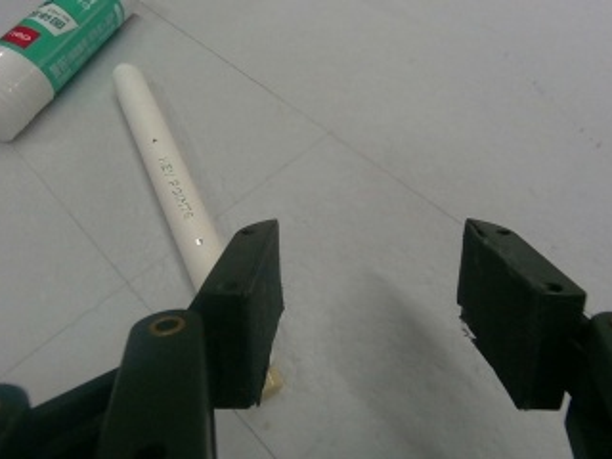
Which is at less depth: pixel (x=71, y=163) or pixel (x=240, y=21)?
pixel (x=71, y=163)
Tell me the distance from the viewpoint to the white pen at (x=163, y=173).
approximately 14.4 cm
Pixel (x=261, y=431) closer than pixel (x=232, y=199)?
yep
